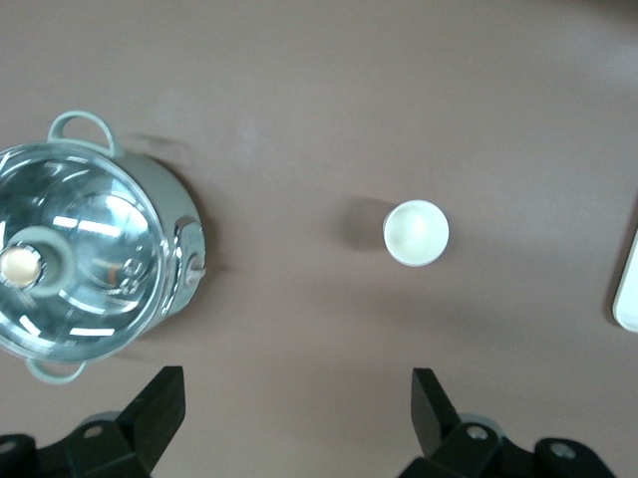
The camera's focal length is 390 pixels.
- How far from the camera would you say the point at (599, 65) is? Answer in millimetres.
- 514 millimetres.
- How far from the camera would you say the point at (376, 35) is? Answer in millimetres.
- 510 millimetres.
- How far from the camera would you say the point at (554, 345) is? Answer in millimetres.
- 565 millimetres.
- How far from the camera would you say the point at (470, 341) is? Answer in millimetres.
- 565 millimetres.
